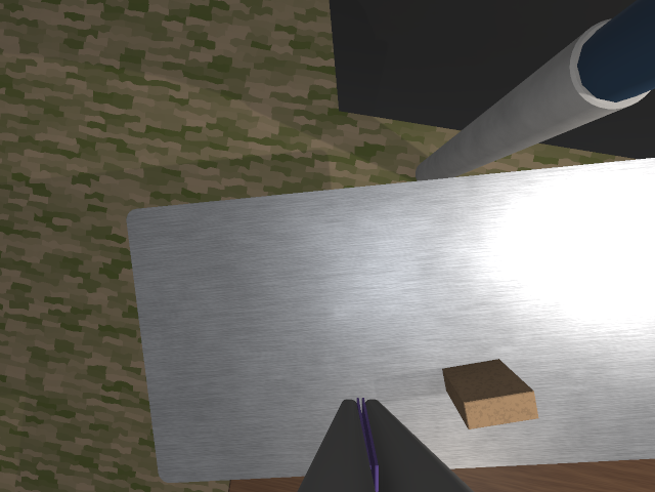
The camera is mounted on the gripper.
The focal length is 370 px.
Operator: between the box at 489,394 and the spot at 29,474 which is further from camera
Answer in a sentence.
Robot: Of the box at 489,394 and the spot at 29,474, the one with the larger depth is the spot at 29,474.
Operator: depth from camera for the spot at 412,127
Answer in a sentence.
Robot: From the viewpoint of this photo, the spot at 412,127 is 4.1 feet away.
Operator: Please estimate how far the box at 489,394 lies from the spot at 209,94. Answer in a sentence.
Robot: The real-world distance between the box at 489,394 and the spot at 209,94 is approximately 4.2 feet.
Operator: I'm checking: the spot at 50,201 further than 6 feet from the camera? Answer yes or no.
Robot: no
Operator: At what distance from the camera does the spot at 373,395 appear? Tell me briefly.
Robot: The depth of the spot at 373,395 is 1.4 feet.
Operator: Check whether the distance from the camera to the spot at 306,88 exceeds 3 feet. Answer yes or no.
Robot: yes
